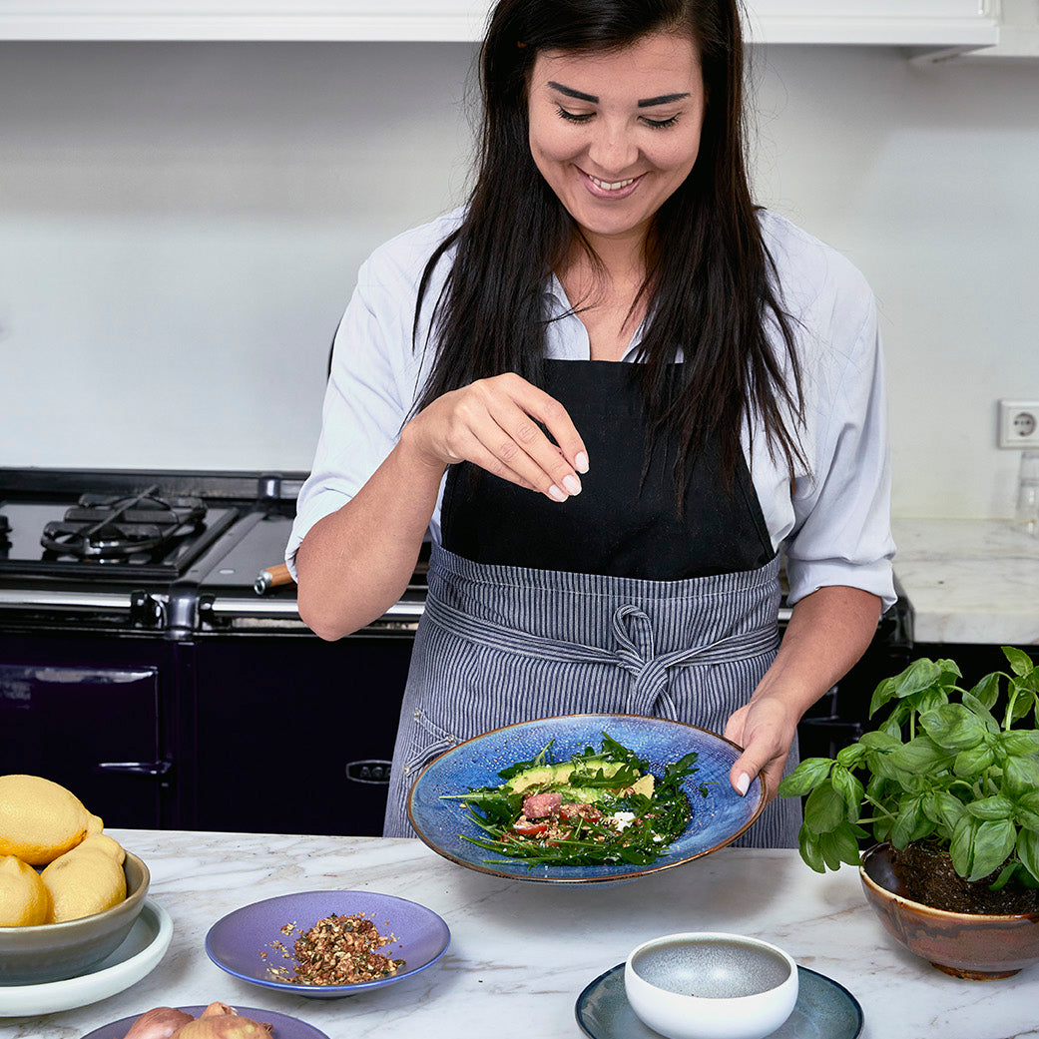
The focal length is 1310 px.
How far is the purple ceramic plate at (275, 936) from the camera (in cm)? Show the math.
Edge pixels: (205, 943), (449, 943)
Real size ~ 17.0 cm
Size in pixels = 449 - 205 = 244 px
Depth = focal length * real size / size in pixels = 1310 * 17.0 / 244 = 91.3 cm
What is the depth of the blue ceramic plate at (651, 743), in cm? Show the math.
Edge pixels: (406, 801), (764, 799)
Real size ~ 29.3 cm
Size in pixels = sqrt((764 - 406)**2 + (801 - 799)**2) = 358 px
Depth = focal length * real size / size in pixels = 1310 * 29.3 / 358 = 107.2 cm
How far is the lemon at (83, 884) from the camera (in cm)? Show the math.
Edge pixels: (41, 877), (125, 854)
Real size ~ 5.6 cm
Size in pixels = sqrt((125 - 41)**2 + (877 - 854)**2) = 87 px
Depth = focal length * real size / size in pixels = 1310 * 5.6 / 87 = 84.3 cm
